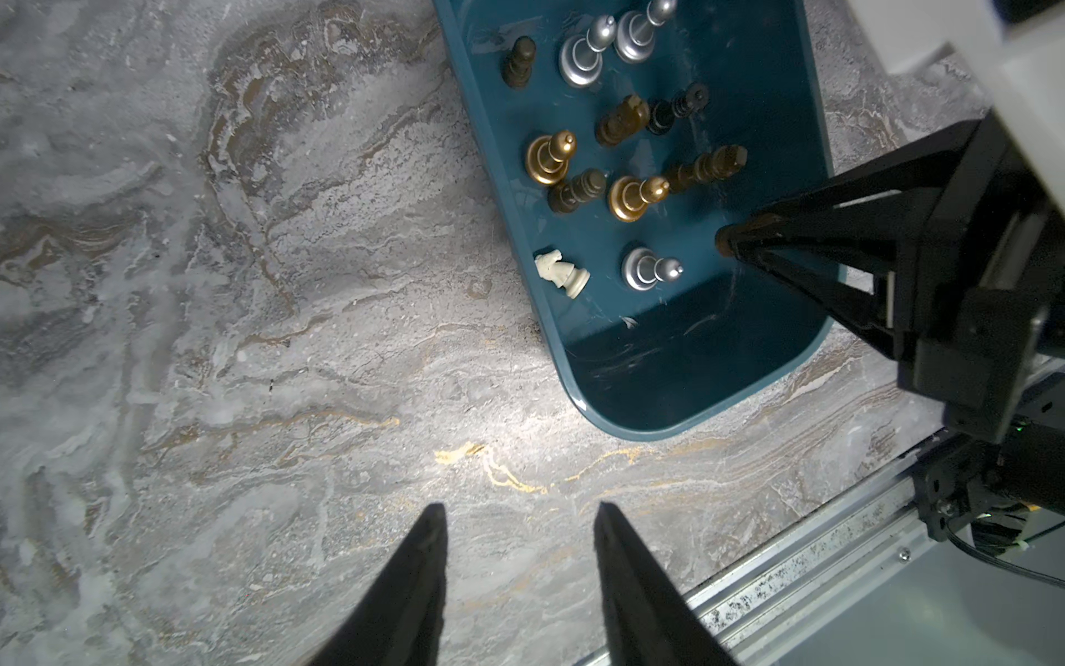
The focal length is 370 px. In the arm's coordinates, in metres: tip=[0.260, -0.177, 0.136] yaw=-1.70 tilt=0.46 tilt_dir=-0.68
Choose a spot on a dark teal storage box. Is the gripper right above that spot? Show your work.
Dark teal storage box: at (663, 354)
Spot straight below the gripper: (470, 390)
Error right in the image ≈ 0.118 m
Error up in the image ≈ 0.016 m
Image right, in the arm's axes = (cos(yaw), sin(yaw)) = (cos(-1.70), sin(-1.70)) = (-0.129, -0.992)
Image up, in the arm's axes = (-sin(yaw), cos(yaw)) = (0.992, -0.129)
Move = error right * image right + error up * image up = 0.118 * (-0.129, -0.992) + 0.016 * (0.992, -0.129) = (0.001, -0.119) m
New position = tip + move = (0.260, -0.177) + (0.001, -0.119) = (0.261, -0.296) m
Distance to move = sqrt(0.001^2 + (-0.119)^2) = 0.119 m
Lined up (within 0.02 m)? 0.119 >= 0.02, so no
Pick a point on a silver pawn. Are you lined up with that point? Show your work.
Silver pawn: at (582, 49)
Spot straight below the gripper: (470, 390)
Error right in the image ≈ 0.058 m
Error up in the image ≈ 0.172 m
Image right, in the arm's axes = (cos(yaw), sin(yaw)) = (cos(-1.70), sin(-1.70)) = (-0.129, -0.992)
Image up, in the arm's axes = (-sin(yaw), cos(yaw)) = (0.992, -0.129)
Move = error right * image right + error up * image up = 0.058 * (-0.129, -0.992) + 0.172 * (0.992, -0.129) = (0.163, -0.080) m
New position = tip + move = (0.260, -0.177) + (0.163, -0.080) = (0.423, -0.257) m
Distance to move = sqrt(0.163^2 + (-0.080)^2) = 0.182 m
Lined up (within 0.02 m)? 0.182 >= 0.02, so no
